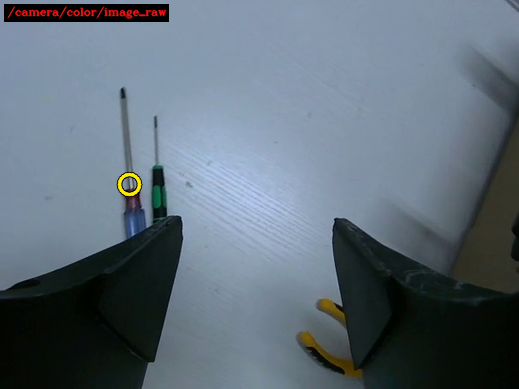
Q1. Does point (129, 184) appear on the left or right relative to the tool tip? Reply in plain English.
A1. Left!

